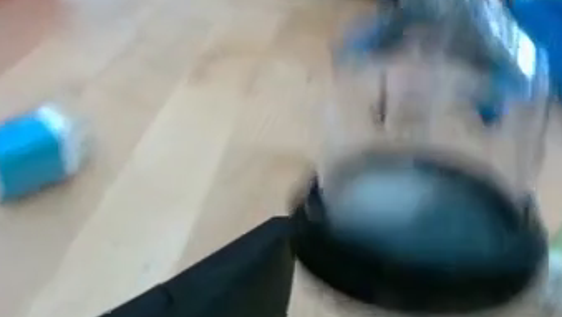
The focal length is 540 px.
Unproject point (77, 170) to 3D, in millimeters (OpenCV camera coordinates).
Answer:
(-100, 5, 291)

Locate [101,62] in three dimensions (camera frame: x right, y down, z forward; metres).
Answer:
(-0.114, -0.063, 0.373)

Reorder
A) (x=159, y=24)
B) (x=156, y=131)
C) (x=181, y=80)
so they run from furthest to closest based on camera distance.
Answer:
(x=159, y=24)
(x=181, y=80)
(x=156, y=131)

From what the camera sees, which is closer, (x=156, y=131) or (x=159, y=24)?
(x=156, y=131)

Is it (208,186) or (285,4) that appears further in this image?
(285,4)

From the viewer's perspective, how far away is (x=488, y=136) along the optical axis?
7.6cm

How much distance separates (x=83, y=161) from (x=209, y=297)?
0.241 meters

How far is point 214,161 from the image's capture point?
0.308m

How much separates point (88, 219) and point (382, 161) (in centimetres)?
21.6

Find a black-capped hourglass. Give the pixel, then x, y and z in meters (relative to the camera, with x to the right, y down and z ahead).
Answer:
(426, 168), at (0.021, 0.001, 0.076)

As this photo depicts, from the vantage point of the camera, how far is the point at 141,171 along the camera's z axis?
29.6 cm

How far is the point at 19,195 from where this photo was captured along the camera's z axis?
0.268 m

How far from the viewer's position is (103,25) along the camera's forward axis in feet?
1.348

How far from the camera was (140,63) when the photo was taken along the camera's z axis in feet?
1.238

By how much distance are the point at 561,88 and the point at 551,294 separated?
236mm

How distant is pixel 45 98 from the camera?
33.5 centimetres

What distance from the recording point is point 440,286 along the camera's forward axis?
0.072 meters
